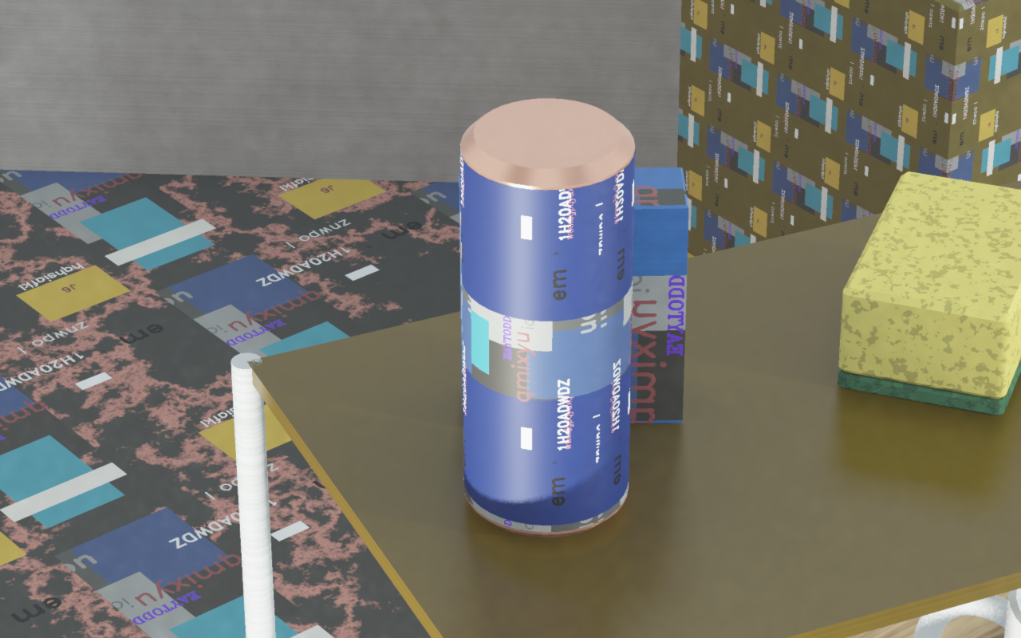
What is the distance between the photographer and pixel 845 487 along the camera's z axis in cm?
107.5

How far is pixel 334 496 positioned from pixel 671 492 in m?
0.110

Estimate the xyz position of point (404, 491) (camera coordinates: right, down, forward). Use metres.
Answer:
(-0.034, 0.056, 1.074)

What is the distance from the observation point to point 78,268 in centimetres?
384.8

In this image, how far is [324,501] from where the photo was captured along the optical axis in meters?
3.441

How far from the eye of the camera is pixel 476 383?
3.380 feet

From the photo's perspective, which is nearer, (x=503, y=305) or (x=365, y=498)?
(x=503, y=305)

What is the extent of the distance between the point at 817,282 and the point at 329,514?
2.264 metres

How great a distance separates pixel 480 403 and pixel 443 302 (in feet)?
9.021

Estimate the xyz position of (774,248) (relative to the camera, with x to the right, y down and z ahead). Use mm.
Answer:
(97, -26, 1207)

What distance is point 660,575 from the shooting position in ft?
3.392

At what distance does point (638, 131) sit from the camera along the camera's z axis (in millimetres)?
3969

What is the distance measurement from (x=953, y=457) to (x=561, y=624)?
159 millimetres

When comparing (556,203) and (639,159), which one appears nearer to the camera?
(556,203)

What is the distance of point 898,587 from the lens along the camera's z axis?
40.48 inches

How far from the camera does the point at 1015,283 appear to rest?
1.108 meters

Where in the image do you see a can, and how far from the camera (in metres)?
(546, 315), 1.003 metres

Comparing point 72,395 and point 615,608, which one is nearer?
point 615,608
